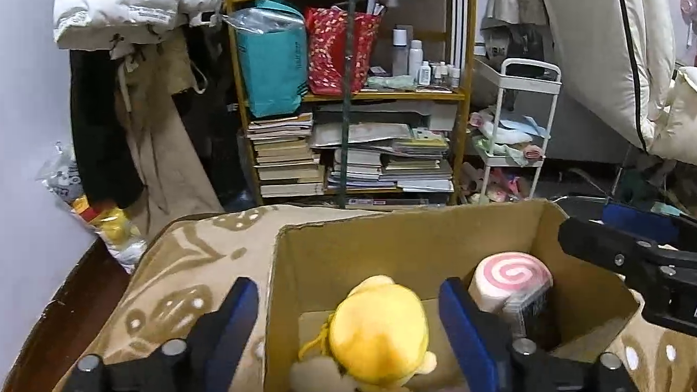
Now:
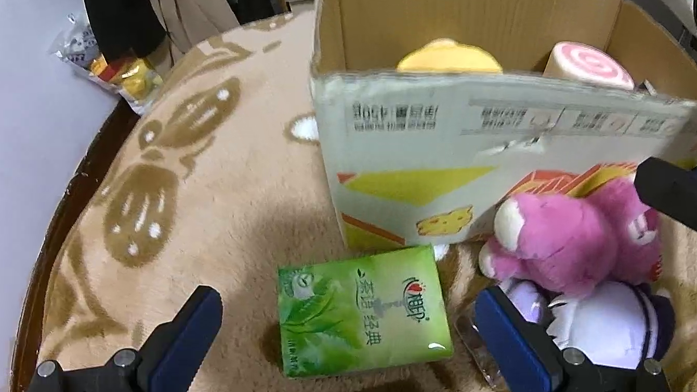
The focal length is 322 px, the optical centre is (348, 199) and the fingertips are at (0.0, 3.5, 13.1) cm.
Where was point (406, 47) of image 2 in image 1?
[347, 284]
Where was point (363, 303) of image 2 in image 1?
out of view
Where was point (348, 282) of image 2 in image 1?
out of view
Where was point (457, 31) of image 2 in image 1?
[392, 260]
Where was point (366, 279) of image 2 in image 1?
out of view
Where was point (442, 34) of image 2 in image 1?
[378, 268]
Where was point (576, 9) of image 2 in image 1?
[499, 224]
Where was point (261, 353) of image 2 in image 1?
out of view
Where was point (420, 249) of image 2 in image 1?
out of view
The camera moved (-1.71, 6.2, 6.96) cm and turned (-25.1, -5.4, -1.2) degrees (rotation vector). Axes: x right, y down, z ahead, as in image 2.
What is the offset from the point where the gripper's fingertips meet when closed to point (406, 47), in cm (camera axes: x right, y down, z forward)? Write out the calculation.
In image 1: (347, 284)
Lens distortion: too large to triangulate
Depth ≈ 21.5 cm
Right of the camera ≈ 4.3 cm
Down from the camera ≈ -11.1 cm
Offset = (right, down, depth) − fingertips = (4.3, -11.1, 21.5) − (0.0, 3.5, 13.1) = (4.3, -14.6, 8.4) cm
Between the fingers? no
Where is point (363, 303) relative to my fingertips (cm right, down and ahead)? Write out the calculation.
In image 1: out of view, so can't triangulate
Depth ≈ 13.1 cm
Right of the camera ≈ 0.6 cm
Down from the camera ≈ 4.4 cm
Offset = (right, down, depth) − fingertips = (0.6, 4.4, 13.1) − (0.0, 3.5, 13.1) = (0.6, 0.9, 0.0) cm
Between the fingers? yes
